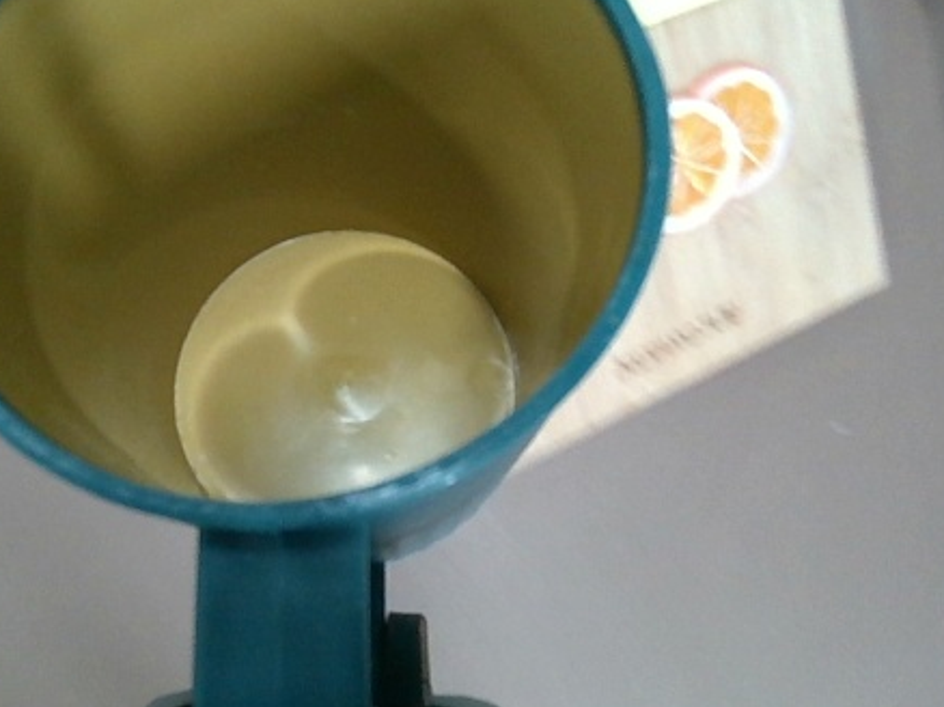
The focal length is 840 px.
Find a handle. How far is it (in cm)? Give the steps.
Location: (287, 600)
Opposite edges: (195, 656), (371, 656)
Apparent span = 371 - 195 = 176 px
Actual span ≈ 2.0 cm
Distance = focal length × actual span / apparent span = 840 × 2.0 / 176 = 9.5 cm
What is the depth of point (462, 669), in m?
0.464
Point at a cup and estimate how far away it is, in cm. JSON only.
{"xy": [244, 50], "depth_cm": 12.8}
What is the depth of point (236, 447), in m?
0.169
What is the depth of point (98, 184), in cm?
13.0
